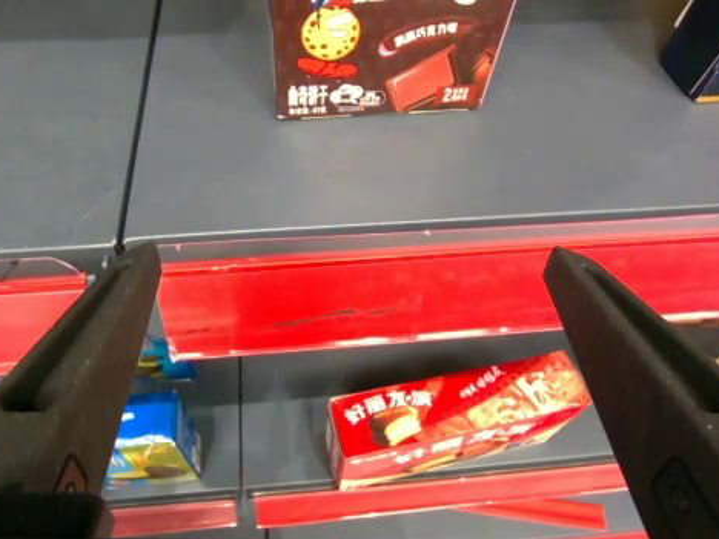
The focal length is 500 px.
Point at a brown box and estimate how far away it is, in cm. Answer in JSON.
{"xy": [375, 56], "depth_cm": 19.2}
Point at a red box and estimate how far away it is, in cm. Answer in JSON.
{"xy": [409, 427], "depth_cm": 44.1}
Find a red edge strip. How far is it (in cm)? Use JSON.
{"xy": [286, 509], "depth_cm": 50.6}
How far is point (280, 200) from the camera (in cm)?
18.8
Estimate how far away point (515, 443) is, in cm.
49.4
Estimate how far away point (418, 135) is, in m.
0.208
